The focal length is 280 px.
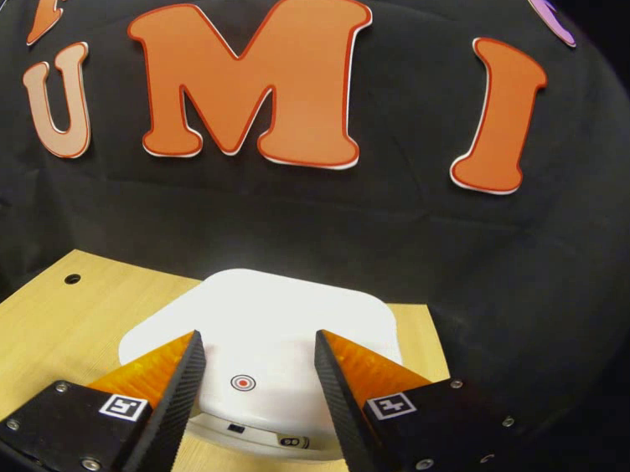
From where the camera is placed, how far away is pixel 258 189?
0.420 m

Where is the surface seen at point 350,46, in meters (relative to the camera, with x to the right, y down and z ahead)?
(0.063, -0.267, 0.258)

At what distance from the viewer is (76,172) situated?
418mm

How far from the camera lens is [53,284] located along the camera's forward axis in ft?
1.567

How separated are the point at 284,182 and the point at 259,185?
0.042 meters

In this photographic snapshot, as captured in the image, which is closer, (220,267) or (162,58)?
(162,58)

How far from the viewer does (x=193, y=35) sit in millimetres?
237

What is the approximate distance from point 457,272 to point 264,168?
46.5cm

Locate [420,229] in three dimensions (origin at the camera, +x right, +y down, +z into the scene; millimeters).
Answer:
(192, -11, 460)

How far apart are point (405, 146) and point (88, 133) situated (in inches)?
22.28

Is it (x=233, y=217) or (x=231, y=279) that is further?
(x=233, y=217)

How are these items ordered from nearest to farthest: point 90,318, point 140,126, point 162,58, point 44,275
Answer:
1. point 162,58
2. point 140,126
3. point 90,318
4. point 44,275

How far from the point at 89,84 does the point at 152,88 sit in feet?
0.520

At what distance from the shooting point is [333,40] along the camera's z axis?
0.252 m

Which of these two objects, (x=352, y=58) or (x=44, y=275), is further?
(x=44, y=275)

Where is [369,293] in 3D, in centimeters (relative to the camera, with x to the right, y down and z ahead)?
(13.0, 14.8, 59.8)

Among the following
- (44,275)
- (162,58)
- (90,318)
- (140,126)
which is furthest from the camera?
(44,275)

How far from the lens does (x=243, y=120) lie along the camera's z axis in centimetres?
33.5

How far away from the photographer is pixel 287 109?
1.059 ft

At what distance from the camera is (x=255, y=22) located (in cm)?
23.3

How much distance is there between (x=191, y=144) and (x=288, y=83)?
18.6 centimetres

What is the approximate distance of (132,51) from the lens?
0.790 ft

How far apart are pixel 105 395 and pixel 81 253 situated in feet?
2.923
